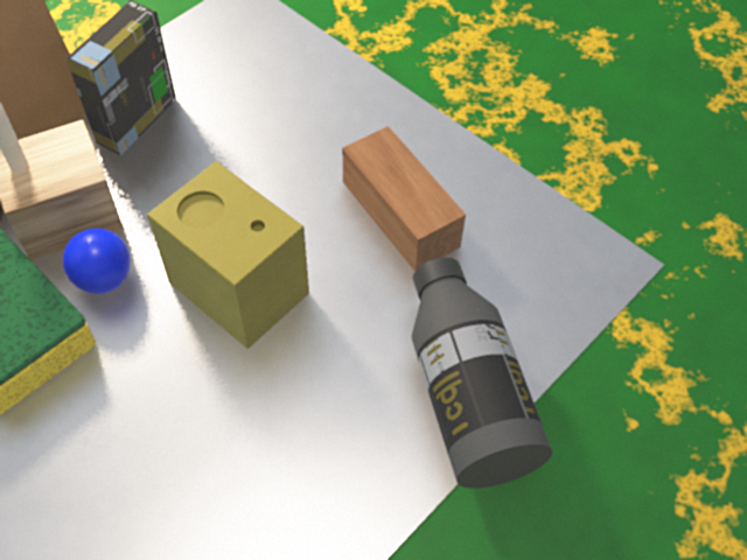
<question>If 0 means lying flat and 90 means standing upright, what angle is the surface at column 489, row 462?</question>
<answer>90 deg</answer>
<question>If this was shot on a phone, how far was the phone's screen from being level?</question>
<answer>33 deg</answer>
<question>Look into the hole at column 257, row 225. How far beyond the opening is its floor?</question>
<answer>0.5 cm</answer>
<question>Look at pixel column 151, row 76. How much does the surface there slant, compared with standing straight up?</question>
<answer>0 deg</answer>
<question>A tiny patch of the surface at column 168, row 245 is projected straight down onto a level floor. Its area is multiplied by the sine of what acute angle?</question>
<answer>0 deg</answer>
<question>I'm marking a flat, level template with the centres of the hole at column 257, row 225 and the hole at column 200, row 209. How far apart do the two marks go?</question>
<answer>3.5 cm</answer>
